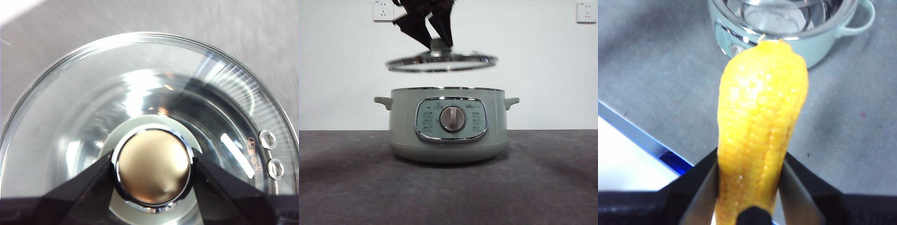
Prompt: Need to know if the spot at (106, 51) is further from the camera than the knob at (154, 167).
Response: yep

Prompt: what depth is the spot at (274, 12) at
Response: 0.488 metres.

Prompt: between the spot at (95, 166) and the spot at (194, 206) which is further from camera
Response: The spot at (194, 206).

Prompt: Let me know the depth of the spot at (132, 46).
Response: Close to 0.190 metres.

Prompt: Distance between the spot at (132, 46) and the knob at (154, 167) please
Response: About 0.123 metres apart.

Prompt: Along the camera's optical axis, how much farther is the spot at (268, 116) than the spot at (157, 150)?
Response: It's 0.074 metres deeper.

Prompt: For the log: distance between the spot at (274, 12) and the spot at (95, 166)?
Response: Roughly 0.553 metres.

